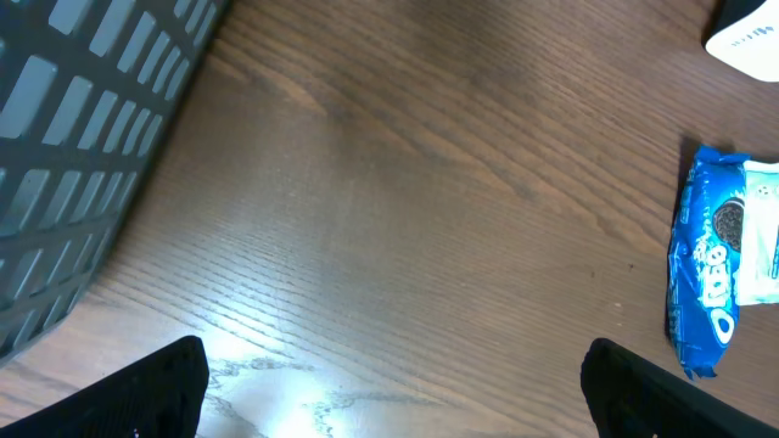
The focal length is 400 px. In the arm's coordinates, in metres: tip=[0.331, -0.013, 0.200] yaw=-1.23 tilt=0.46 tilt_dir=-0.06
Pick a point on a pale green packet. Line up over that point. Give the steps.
Pale green packet: pixel (758, 274)
Spot straight below the gripper: (338, 255)
Error right in the image ~ 0.365 m
Error up in the image ~ -0.020 m
Image right, in the arm's axes = (cos(yaw), sin(yaw)) = (cos(-1.23), sin(-1.23)) = (0.334, -0.942)
Image up, in the arm's axes = (-sin(yaw), cos(yaw)) = (0.942, 0.334)
Move = error right * image right + error up * image up = 0.365 * (0.334, -0.942) + (-0.020) * (0.942, 0.334) = (0.103, -0.351) m
New position = tip + move = (0.331, -0.013) + (0.103, -0.351) = (0.434, -0.364) m
Distance to move = sqrt(0.103**2 + (-0.351)**2) = 0.366 m
Already lined up (within 0.02 m)? 0.366 >= 0.02, so no
